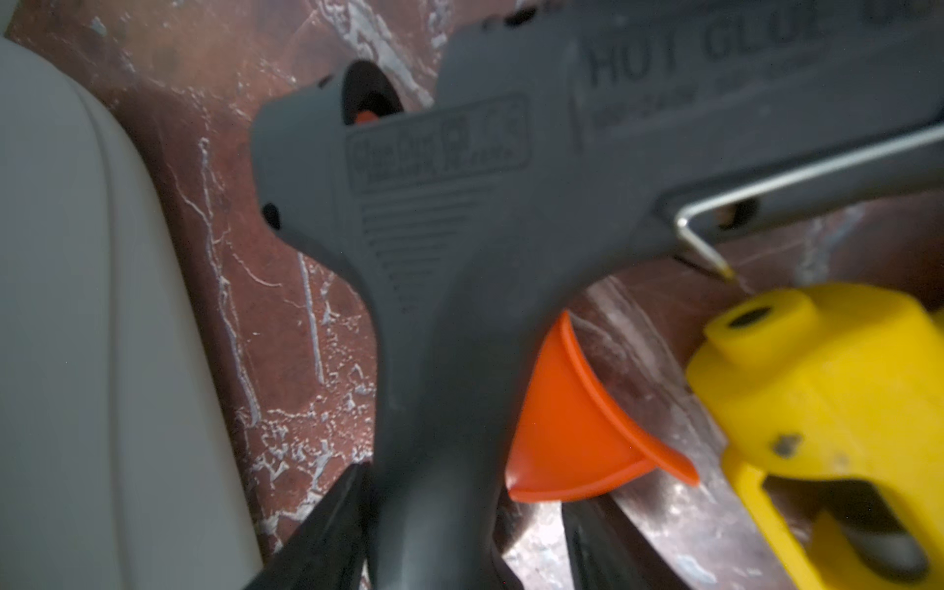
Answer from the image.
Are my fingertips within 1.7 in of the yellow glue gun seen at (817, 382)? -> No
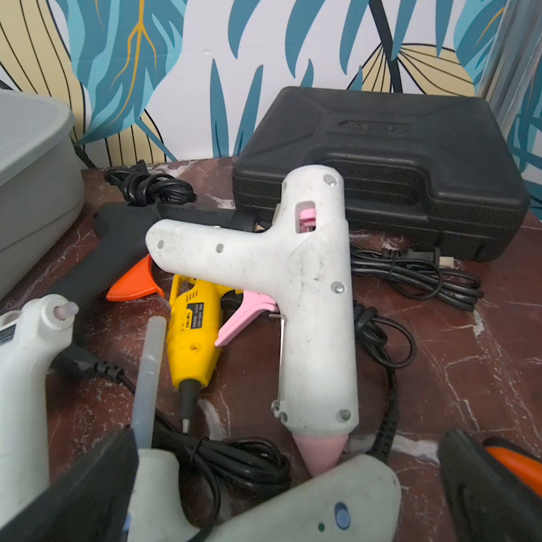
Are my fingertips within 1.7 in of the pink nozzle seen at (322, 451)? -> No
